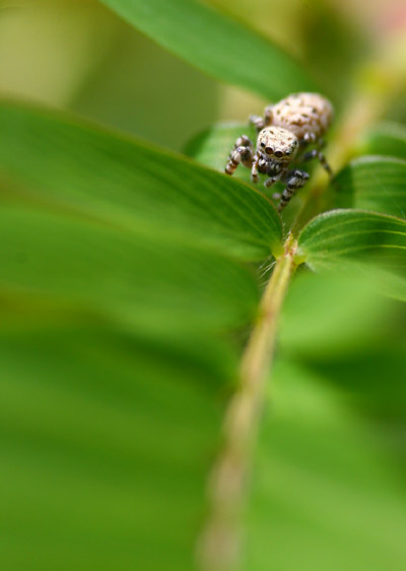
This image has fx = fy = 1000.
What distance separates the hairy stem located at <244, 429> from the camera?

44 millimeters from the camera.

